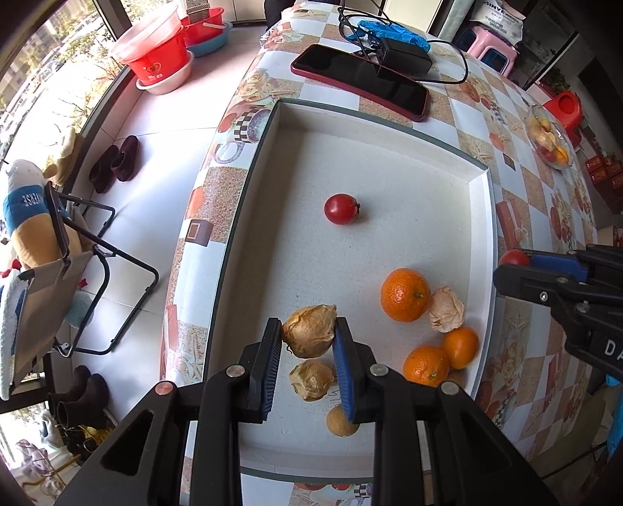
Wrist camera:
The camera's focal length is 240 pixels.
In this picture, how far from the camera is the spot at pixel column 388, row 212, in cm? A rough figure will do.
18
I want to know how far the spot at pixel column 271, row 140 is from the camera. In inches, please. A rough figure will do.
7
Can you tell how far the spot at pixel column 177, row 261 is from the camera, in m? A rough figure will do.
0.18
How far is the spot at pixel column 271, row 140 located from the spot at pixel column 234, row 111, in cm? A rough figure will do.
7
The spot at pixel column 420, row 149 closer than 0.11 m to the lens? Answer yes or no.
No.
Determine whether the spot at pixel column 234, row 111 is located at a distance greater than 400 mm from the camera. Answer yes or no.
No.
